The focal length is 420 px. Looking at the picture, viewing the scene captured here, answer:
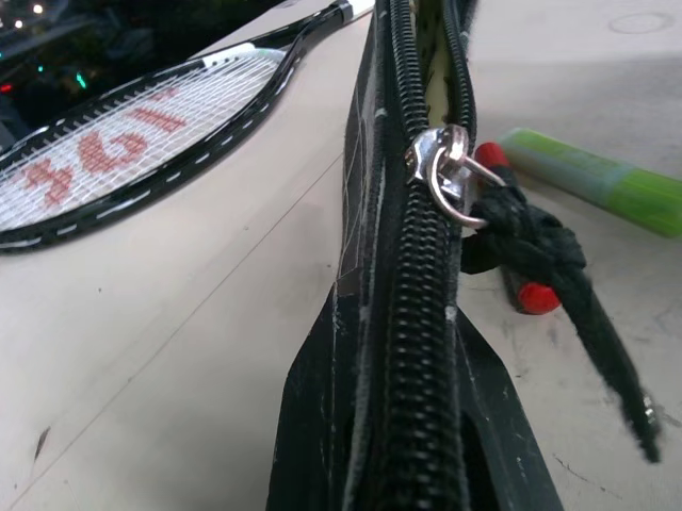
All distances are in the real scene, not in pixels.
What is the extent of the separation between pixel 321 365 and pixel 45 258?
1.052 ft

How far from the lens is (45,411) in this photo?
20.3cm

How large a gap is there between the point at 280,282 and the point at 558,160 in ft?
0.537

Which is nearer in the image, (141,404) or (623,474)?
(623,474)

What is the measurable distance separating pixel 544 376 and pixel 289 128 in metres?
0.284

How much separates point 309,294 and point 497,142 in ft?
0.488

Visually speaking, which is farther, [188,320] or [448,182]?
[188,320]

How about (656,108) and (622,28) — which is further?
(622,28)

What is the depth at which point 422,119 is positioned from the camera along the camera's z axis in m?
0.072

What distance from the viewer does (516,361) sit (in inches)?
6.42

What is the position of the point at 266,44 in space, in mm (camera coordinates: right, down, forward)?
(-87, -252, 491)

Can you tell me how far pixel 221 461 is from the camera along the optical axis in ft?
0.534

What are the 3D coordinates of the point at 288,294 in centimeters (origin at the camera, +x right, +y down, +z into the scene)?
(-2.7, 1.9, 22.1)

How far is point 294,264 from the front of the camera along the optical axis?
236 mm

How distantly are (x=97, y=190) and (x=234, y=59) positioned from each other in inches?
9.55

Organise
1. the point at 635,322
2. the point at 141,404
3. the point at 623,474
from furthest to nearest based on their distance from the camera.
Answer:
the point at 141,404, the point at 635,322, the point at 623,474

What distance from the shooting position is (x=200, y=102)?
0.420m

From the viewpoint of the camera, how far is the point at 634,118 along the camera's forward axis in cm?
25.1

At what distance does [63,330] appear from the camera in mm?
243

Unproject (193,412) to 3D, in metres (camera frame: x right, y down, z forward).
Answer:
(-0.064, 0.067, 0.183)

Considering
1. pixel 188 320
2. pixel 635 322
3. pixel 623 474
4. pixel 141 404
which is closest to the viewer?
pixel 623 474

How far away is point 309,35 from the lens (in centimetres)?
48.7

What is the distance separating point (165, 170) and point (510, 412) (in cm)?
31.1
